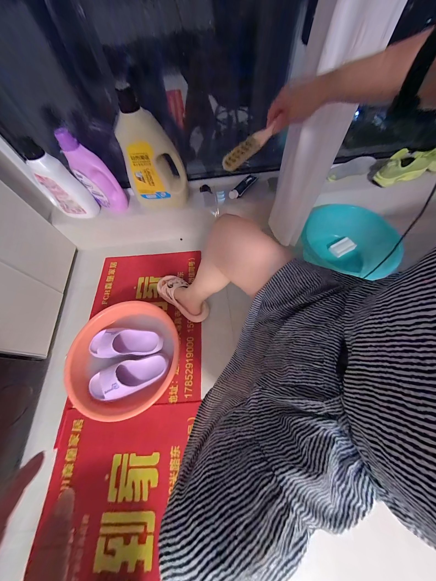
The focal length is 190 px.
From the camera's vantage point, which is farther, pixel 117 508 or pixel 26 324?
pixel 26 324

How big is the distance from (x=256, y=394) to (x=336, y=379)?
14.3 cm

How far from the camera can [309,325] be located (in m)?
0.365

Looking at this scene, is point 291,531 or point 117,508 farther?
point 117,508

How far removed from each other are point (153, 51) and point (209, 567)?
1.297m

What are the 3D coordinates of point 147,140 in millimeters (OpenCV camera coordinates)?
(-239, -508, 634)

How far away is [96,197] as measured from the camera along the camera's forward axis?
2.662ft

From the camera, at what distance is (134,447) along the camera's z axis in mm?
605

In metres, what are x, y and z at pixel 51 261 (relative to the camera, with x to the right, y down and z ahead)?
(-0.757, -0.133, 0.852)

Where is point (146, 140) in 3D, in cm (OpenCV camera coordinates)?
(-24.1, -50.8, 63.3)

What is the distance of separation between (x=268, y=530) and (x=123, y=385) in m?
0.505

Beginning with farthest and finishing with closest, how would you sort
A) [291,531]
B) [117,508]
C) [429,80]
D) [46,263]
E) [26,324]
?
[46,263] → [26,324] → [117,508] → [429,80] → [291,531]

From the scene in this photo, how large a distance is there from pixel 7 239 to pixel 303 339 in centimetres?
109.0

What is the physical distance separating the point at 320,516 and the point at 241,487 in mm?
116

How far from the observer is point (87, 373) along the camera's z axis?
62.9 centimetres

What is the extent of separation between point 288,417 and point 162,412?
495 mm

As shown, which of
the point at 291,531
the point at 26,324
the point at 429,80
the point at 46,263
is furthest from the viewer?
the point at 46,263

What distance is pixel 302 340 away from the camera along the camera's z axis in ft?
1.198

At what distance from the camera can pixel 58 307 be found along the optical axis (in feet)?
2.665

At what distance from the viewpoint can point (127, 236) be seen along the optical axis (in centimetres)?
95.2

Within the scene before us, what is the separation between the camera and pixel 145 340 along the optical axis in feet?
2.199

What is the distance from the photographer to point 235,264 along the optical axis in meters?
0.432

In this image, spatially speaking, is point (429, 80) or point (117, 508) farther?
point (117, 508)
